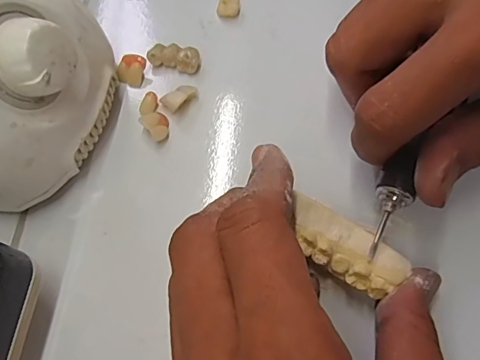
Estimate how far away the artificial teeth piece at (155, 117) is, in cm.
21.7
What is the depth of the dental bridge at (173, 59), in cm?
22.9
